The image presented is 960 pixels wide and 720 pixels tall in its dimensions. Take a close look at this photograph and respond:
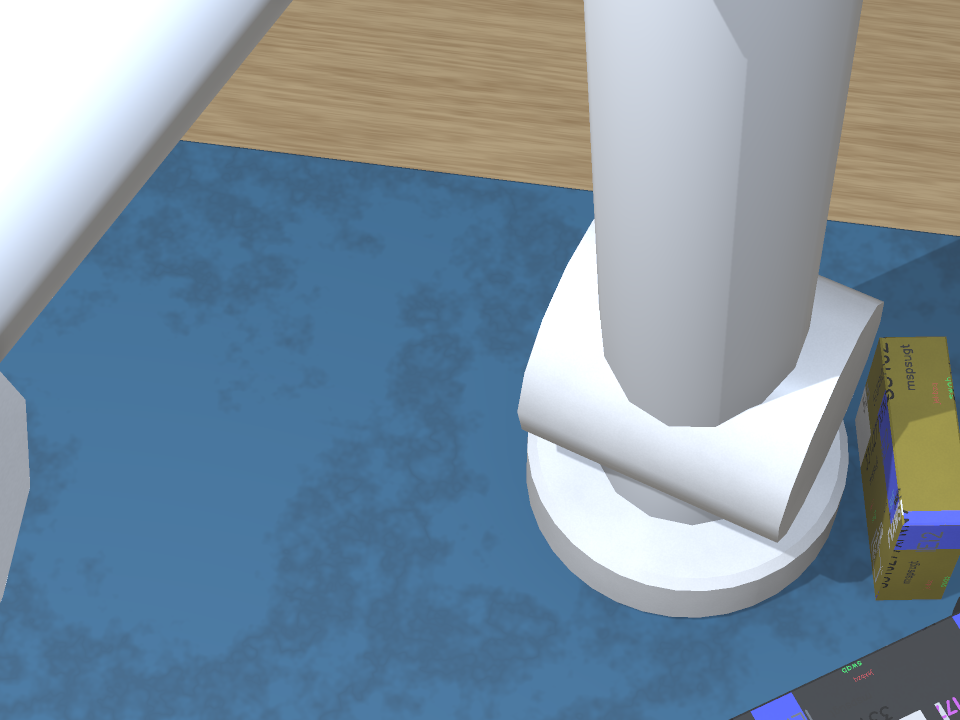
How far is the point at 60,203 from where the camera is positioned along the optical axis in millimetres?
369

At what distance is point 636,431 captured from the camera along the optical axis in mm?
911

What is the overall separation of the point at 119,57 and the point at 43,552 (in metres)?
0.678

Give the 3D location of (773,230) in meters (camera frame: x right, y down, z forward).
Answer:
(0.093, -0.041, 0.745)

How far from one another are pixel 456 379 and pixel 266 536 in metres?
0.113

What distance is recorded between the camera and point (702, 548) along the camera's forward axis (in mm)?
976

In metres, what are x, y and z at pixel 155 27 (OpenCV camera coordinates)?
(-0.050, -0.051, 0.362)

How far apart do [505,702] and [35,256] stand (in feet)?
2.077

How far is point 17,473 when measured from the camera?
0.407m

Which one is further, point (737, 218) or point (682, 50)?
point (737, 218)

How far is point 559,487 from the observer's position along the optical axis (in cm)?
99.0

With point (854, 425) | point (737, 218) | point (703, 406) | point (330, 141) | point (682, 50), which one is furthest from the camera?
point (330, 141)

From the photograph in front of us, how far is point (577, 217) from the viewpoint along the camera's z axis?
110.0 cm

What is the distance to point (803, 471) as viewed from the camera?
909 millimetres

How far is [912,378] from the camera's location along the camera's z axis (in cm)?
97.2
